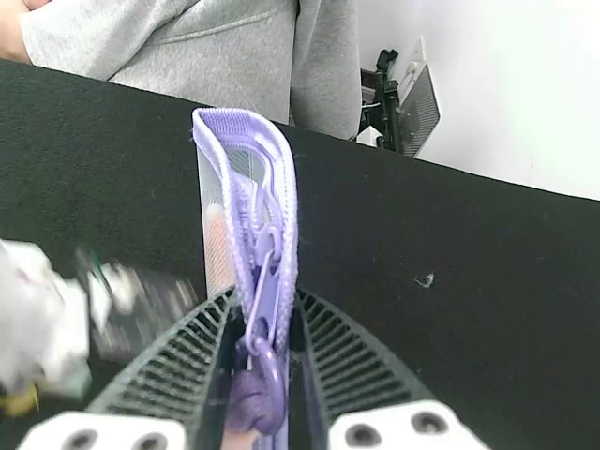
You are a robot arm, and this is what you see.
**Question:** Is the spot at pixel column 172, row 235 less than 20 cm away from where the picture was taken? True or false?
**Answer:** False

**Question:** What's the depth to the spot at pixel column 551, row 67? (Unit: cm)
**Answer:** 65.8 cm

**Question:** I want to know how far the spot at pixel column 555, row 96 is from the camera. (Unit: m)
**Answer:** 0.648 m

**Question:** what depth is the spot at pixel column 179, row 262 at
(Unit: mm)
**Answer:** 360 mm

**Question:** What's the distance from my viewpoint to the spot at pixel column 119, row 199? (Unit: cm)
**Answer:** 38.4 cm

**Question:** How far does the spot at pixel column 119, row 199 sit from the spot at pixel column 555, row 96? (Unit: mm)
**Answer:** 636 mm

